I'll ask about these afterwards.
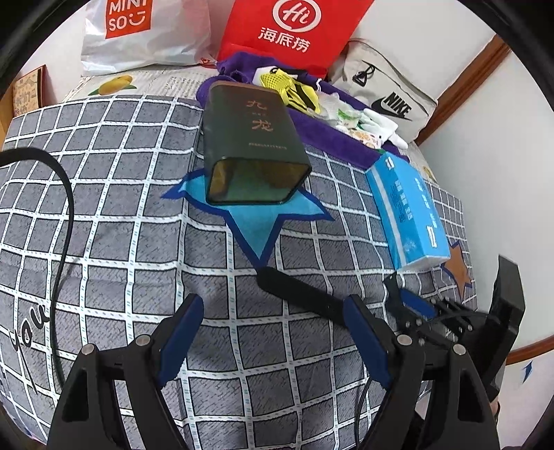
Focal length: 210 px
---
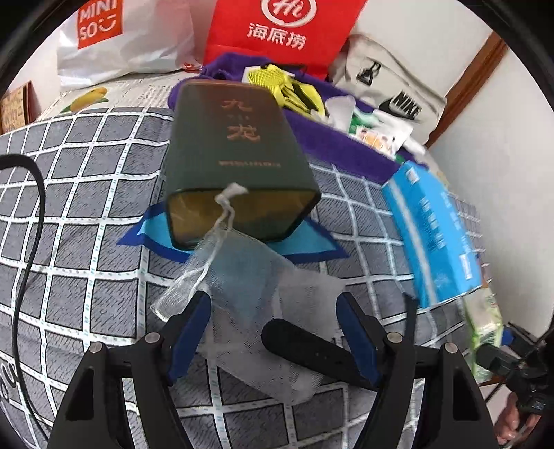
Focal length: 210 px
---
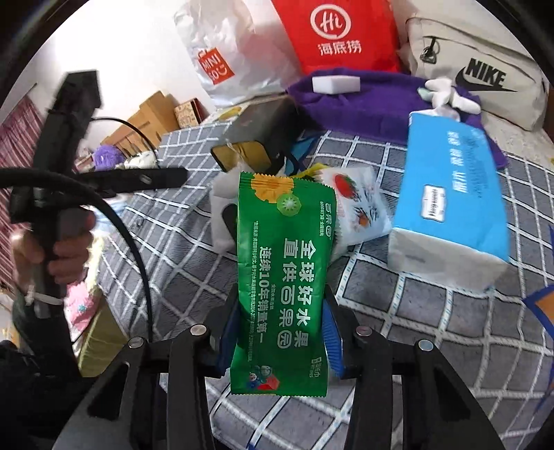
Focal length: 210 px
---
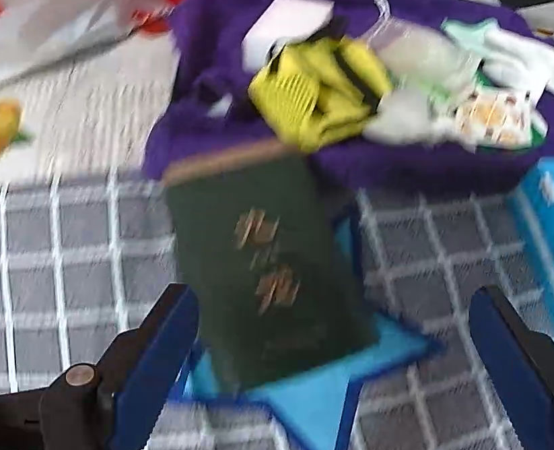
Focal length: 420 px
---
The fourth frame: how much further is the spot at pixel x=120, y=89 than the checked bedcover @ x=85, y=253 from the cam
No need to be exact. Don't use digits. Three inches.
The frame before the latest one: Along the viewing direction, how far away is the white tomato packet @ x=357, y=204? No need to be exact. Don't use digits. Six inches.
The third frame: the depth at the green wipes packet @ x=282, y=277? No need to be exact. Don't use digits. Four inches.
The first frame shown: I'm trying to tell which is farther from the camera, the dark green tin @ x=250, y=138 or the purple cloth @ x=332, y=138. The purple cloth.
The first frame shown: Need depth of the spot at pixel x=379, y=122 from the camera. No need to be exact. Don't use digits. Twelve inches.
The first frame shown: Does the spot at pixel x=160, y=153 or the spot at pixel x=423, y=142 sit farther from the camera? The spot at pixel x=423, y=142.
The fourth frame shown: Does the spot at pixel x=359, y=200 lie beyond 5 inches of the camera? Yes.
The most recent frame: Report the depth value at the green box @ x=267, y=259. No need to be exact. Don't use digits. Eight inches.
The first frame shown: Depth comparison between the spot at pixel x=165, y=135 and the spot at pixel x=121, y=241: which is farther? The spot at pixel x=165, y=135.
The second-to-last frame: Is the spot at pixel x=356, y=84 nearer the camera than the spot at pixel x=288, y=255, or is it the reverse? The spot at pixel x=288, y=255.
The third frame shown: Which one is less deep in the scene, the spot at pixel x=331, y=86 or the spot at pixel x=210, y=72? The spot at pixel x=331, y=86.
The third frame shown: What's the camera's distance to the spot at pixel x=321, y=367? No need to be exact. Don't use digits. Four inches.
